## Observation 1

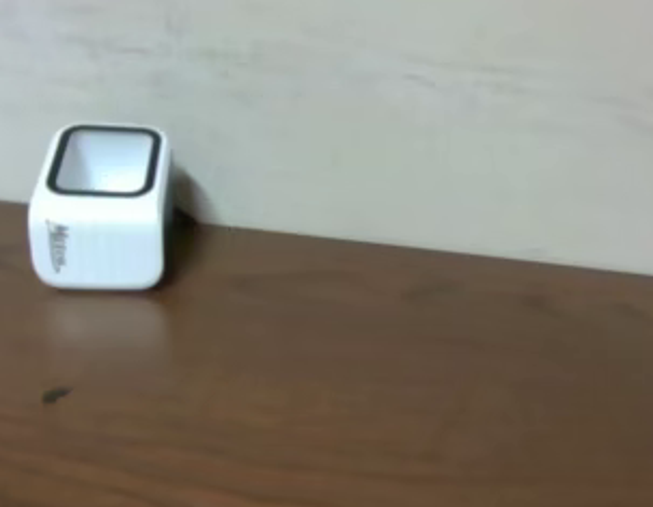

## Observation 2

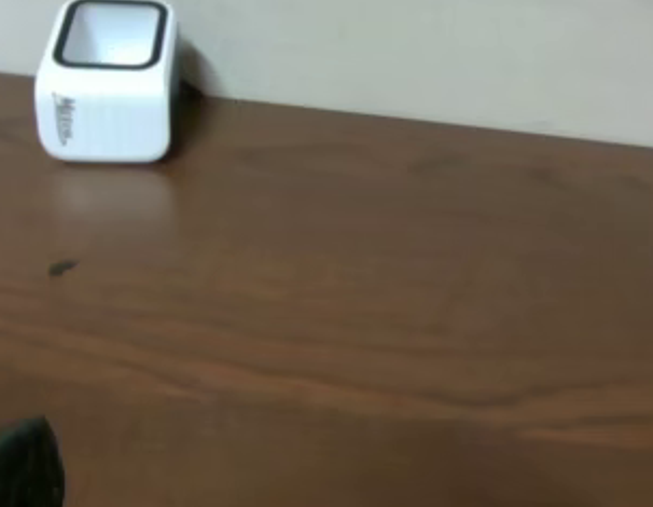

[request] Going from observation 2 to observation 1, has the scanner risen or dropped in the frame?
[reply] dropped
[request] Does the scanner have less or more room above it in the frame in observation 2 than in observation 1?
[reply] less
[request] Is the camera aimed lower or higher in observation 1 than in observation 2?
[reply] higher
